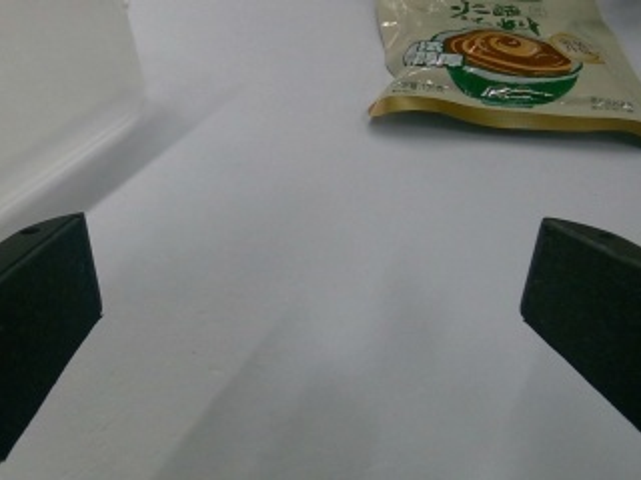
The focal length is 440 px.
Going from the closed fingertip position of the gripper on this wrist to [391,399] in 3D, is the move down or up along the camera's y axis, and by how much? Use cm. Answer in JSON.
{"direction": "down", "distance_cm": 4.7}

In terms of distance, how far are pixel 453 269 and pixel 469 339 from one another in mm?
28

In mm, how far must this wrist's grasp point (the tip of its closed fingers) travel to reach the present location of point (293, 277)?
53

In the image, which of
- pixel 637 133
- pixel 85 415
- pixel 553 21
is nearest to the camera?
pixel 85 415

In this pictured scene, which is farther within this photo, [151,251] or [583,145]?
[583,145]

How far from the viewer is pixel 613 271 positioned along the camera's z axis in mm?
70

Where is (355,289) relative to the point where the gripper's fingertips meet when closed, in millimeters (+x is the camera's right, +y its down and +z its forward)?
(13, 16, 47)

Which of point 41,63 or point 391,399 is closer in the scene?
point 391,399

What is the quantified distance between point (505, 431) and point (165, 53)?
0.266 m

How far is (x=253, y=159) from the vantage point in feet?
0.665

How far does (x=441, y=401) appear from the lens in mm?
135

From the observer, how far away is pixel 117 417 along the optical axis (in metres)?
0.130

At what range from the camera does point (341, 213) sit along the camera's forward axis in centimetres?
18.1

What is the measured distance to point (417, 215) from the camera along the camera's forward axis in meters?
0.180

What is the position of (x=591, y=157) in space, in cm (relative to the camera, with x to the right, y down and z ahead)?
(11.8, -3.6, 20.1)

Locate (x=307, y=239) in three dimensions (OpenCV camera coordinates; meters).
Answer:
(-0.006, 0.000, 0.173)

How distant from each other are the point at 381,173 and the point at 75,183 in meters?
0.142

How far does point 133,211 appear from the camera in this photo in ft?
0.601

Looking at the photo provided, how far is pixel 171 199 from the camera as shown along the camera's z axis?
18.8cm

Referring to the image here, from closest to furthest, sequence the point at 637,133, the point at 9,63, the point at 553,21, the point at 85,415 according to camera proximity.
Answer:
the point at 85,415, the point at 9,63, the point at 637,133, the point at 553,21

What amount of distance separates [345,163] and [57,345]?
0.487 feet

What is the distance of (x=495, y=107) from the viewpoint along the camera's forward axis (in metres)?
0.201

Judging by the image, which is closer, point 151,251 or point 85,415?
point 85,415

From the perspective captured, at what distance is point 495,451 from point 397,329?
4.4cm

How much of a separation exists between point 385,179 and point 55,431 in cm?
15.5

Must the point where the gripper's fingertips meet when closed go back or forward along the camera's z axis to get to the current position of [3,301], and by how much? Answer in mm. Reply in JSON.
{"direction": "back", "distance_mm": 50}

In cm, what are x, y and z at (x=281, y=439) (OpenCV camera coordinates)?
(-1.2, 5.9, 12.8)
